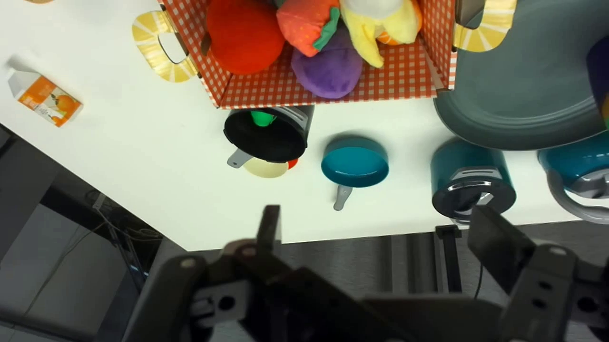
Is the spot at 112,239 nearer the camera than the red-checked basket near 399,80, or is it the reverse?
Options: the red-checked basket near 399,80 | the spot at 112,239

the red-checked basket near 399,80

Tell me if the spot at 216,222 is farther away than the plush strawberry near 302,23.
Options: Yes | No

Yes

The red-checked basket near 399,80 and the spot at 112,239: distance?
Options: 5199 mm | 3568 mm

3568 mm

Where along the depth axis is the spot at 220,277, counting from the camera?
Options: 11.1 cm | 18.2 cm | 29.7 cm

11.1 cm

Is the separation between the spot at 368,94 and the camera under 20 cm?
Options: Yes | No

No

